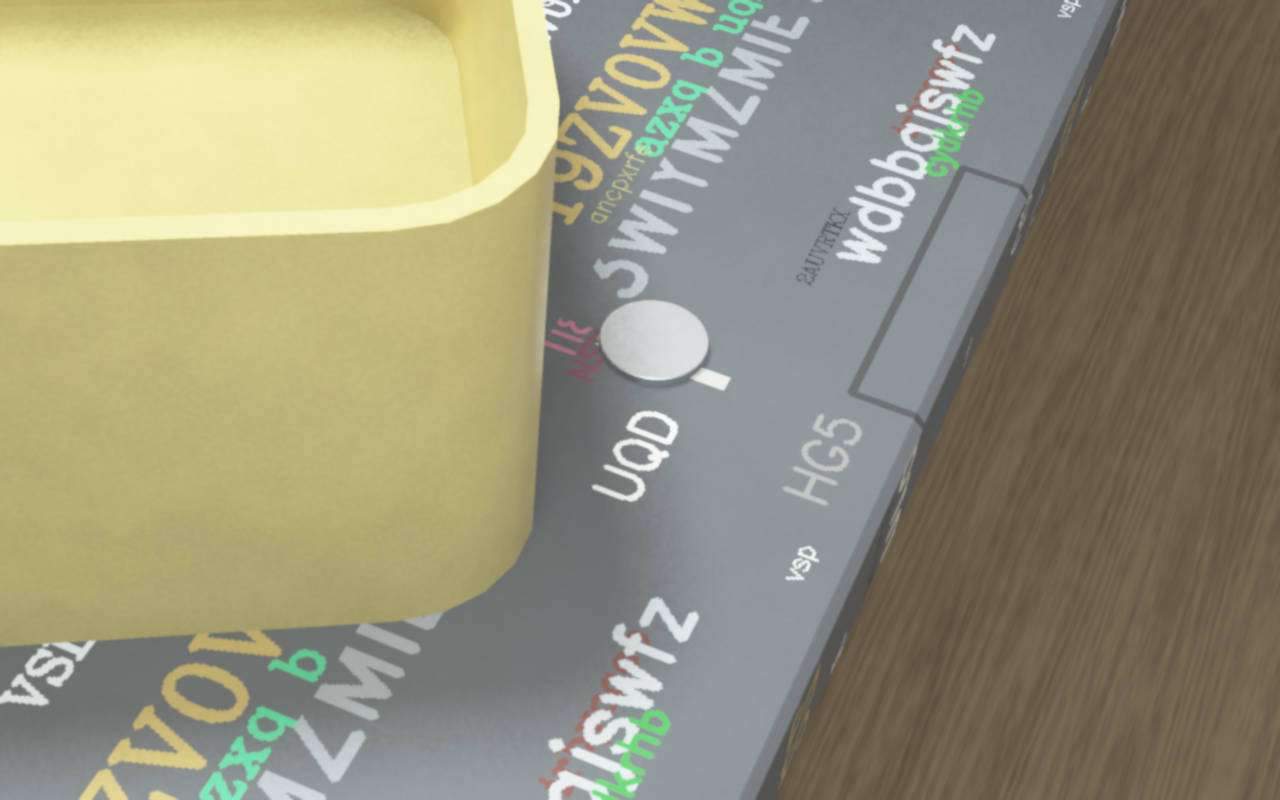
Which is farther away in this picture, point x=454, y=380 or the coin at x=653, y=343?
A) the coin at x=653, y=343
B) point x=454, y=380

A

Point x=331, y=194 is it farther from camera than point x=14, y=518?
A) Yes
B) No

A

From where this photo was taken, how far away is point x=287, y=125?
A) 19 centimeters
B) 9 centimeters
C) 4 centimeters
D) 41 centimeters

D

